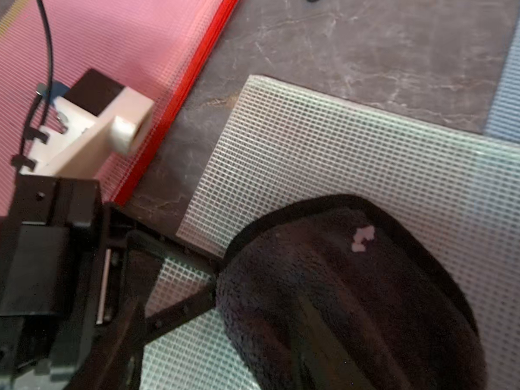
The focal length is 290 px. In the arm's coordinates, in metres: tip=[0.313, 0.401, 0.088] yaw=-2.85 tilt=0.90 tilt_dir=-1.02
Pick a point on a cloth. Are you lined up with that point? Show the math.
Cloth: pixel (345, 300)
Where the gripper would land if lowered vertically: (252, 306)
Gap right in the picture ≈ 0.043 m
Gap up in the picture ≈ 0.004 m
Picture right, in the arm's axes = (cos(yaw), sin(yaw)) = (cos(-2.85), sin(-2.85)) = (-0.958, -0.287)
Picture up, in the arm's axes = (-sin(yaw), cos(yaw)) = (0.287, -0.958)
Move = gap right × picture right + gap up × picture up = 0.043 × (-0.958, -0.287) + 0.004 × (0.287, -0.958) = (-0.040, -0.016) m
Goal = tip + move = (0.313, 0.401) + (-0.040, -0.016) = (0.273, 0.385) m
Length of the move = √((-0.040)² + (-0.016)²) = 0.043 m
Lined up (within 0.02 m)? 0.043 ≥ 0.02, so no
